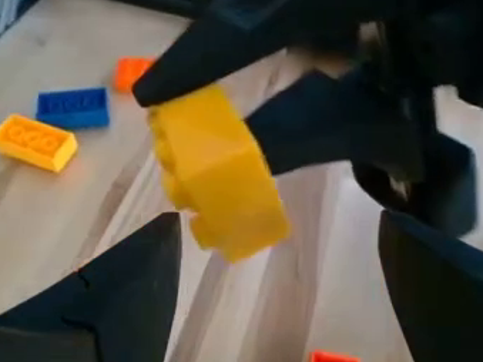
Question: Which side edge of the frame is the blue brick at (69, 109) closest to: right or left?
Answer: left

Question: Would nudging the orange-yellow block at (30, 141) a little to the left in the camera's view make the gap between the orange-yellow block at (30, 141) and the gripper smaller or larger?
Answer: larger

